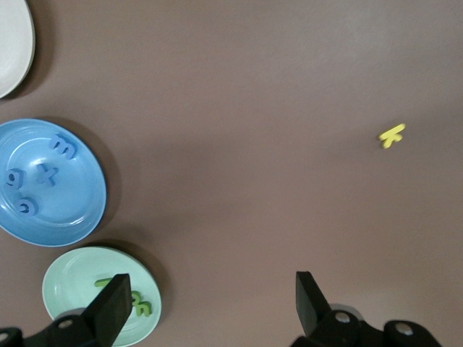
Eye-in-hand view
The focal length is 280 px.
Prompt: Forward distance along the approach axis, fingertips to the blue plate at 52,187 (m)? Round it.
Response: 0.27 m

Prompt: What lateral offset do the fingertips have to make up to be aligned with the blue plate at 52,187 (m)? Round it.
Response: 0.27 m left

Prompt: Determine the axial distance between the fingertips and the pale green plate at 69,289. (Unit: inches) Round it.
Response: 12 in

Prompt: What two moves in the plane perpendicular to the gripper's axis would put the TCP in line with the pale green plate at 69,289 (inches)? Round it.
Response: 10 in left, 7 in down

